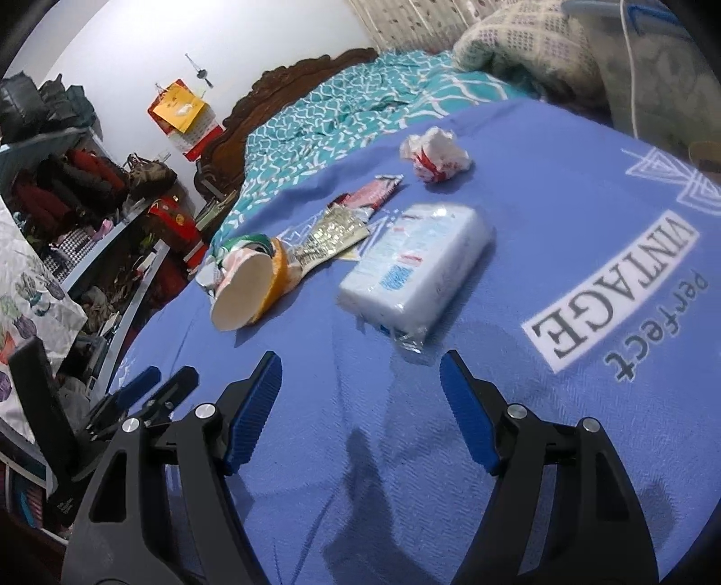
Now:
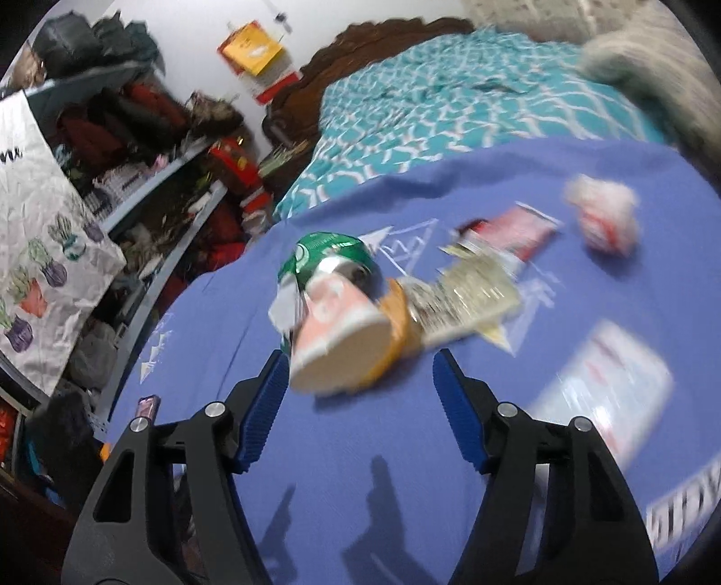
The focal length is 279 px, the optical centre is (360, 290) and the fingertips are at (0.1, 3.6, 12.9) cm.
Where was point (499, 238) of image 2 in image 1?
[358, 202]
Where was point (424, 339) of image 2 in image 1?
[302, 274]
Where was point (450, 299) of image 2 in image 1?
[317, 244]
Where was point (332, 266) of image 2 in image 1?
[240, 246]
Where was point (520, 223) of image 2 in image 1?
[376, 189]
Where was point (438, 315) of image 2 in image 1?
[310, 256]
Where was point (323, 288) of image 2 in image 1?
[232, 259]
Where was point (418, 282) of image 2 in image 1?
[301, 245]
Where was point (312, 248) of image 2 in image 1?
[230, 246]
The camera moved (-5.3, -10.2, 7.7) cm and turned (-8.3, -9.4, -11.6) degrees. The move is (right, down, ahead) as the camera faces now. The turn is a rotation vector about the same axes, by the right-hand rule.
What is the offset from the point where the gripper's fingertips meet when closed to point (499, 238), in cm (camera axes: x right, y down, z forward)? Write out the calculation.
Same point in image 1: (358, 202)
Lens distortion: noticeable, but triangulation still works here
With the camera's turn undone = (358, 202) rotated by (8.3, 9.4, 11.6) degrees = (429, 160)
Disparity in y = 160 − 238 = -78 px
Pixels from centre = 160 − 290 = -130 px
Depth = (focal length × move down − pixels from centre × move ahead) / disparity = (279 × (-10.2) − (-130) × 7.7) / (-78) = (-2845.8 − (-1001)) / (-78) = -1844.8 / (-78) = 23.7 cm
Right of the camera ≈ 13.2 cm
Down from the camera ≈ -4.9 cm
From the fingertips = (right, down, depth) − fingertips = (13.2, -4.9, 23.7) − (0.1, 3.6, 12.9) = (13.1, -8.5, 10.8) cm
Between the fingers? no
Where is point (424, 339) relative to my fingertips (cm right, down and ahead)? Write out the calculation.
Same point in image 1: (302, 274)
Lens distortion: small
With the camera's turn undone = (302, 274) rotated by (8.3, 9.4, 11.6) degrees = (356, 227)
Disparity in y = 227 − 339 = -112 px
Pixels from centre = 227 − 290 = -63 px
Depth = (focal length × move down − pixels from centre × move ahead) / disparity = (279 × (-10.2) − (-63) × 7.7) / (-112) = (-2845.8 − (-485.1)) / (-112) = -2360.7 / (-112) = 21.1 cm
Right of the camera ≈ 5.0 cm
Down from the camera ≈ 3.9 cm
From the fingertips = (right, down, depth) − fingertips = (5.0, 3.9, 21.1) − (0.1, 3.6, 12.9) = (4.9, 0.3, 8.2) cm
Between the fingers? no
